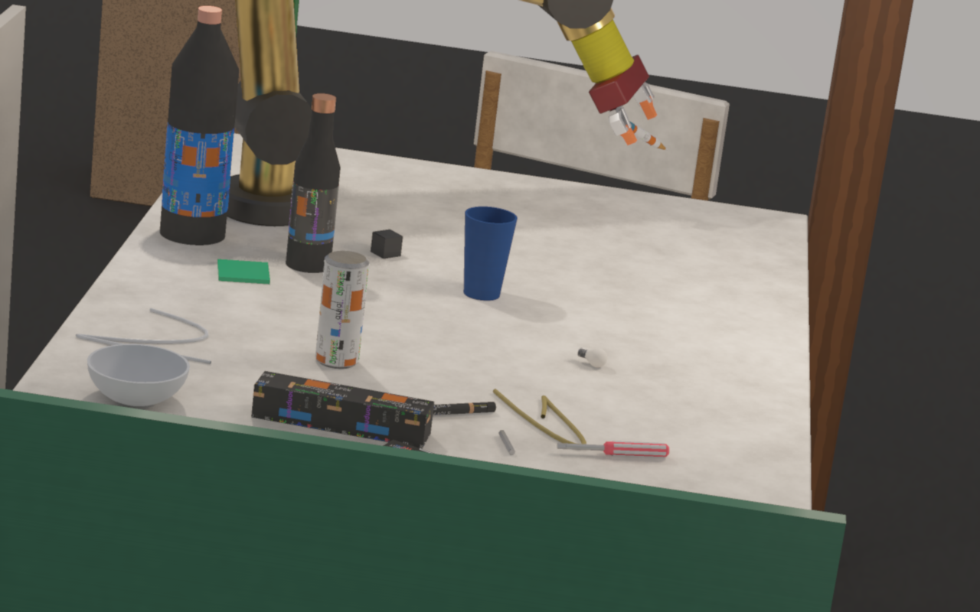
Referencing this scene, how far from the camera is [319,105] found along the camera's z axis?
11.033 feet

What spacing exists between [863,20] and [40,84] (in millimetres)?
3112

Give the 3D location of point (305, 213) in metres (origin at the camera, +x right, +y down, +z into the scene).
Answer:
(-0.239, -0.119, 3.400)

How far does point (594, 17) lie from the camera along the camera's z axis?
368.0 centimetres

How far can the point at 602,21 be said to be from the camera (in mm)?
3692

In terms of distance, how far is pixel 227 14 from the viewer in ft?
19.156

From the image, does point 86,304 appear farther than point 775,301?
No

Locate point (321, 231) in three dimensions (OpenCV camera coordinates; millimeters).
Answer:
(-219, -97, 3410)

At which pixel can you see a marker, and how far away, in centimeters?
(647, 137), 376.1 centimeters

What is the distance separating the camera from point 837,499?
16.102 ft

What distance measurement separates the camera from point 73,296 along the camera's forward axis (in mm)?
5434

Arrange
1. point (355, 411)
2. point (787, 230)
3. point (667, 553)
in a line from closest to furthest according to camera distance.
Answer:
point (667, 553), point (355, 411), point (787, 230)

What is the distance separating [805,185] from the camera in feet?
22.150

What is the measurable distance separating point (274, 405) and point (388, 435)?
0.134 metres

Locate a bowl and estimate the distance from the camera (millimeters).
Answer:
[137,373], 3015 millimeters

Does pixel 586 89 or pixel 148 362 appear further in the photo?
pixel 586 89

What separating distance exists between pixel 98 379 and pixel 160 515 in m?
0.348

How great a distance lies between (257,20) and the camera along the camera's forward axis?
11.469ft

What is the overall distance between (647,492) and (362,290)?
652mm
